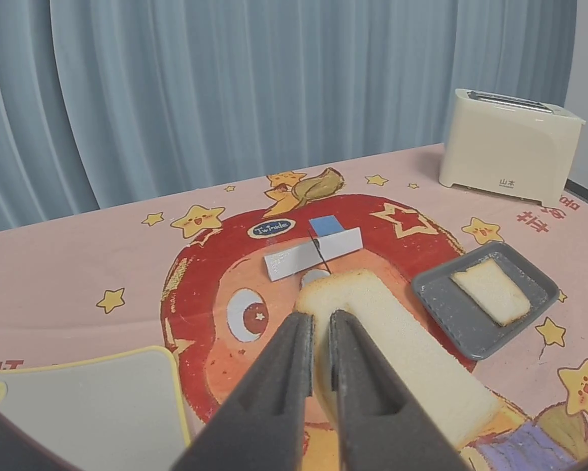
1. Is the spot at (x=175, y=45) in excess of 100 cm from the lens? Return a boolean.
False
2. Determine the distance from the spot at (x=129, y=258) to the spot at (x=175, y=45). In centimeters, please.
72 cm.
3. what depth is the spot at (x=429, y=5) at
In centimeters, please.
76 cm.
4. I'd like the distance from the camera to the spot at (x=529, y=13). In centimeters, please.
83 cm.
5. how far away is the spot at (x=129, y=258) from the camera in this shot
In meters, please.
0.33 m.
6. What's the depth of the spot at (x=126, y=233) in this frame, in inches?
15 in.
